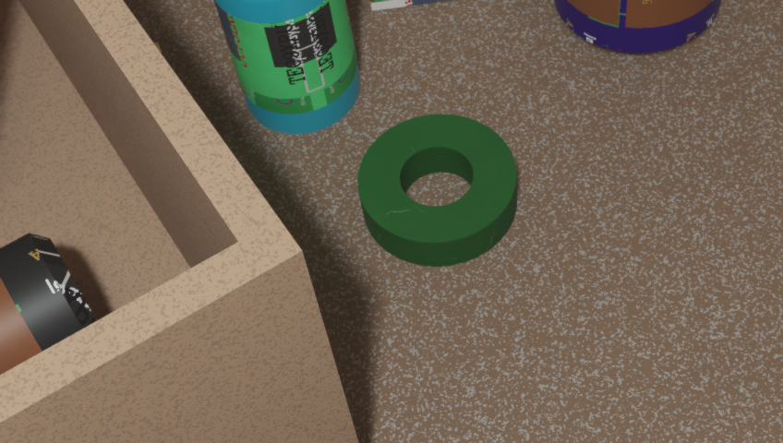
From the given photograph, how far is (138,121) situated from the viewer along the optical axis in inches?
16.97

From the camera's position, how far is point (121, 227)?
1.868 feet

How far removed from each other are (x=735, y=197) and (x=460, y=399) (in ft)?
0.499

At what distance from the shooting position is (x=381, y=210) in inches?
21.26

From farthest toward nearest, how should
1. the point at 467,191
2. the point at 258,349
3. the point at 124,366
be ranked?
the point at 467,191 → the point at 258,349 → the point at 124,366

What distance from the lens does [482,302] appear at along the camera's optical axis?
0.532 meters

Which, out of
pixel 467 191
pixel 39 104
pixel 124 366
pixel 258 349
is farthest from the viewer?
pixel 39 104

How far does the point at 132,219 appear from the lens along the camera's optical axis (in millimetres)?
571

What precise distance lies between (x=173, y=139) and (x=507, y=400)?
0.195m

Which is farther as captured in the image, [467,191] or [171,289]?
[467,191]

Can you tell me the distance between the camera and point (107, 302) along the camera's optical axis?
1.796 feet

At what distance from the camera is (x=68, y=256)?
0.563m

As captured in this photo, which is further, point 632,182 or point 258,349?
point 632,182

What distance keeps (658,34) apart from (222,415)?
0.981 ft

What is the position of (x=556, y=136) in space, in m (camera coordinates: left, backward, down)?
(-0.075, -0.577, -0.039)

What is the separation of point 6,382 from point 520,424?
0.743ft

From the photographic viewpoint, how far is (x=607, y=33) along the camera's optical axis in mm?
587

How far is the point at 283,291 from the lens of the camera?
0.359 m

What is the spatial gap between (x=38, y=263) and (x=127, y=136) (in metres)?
0.060

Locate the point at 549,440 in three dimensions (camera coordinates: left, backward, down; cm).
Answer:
(-6.2, -49.3, 8.6)

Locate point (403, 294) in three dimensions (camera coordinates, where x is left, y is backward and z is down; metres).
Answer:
(-0.005, -0.538, 0.031)

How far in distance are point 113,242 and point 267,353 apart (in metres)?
0.209
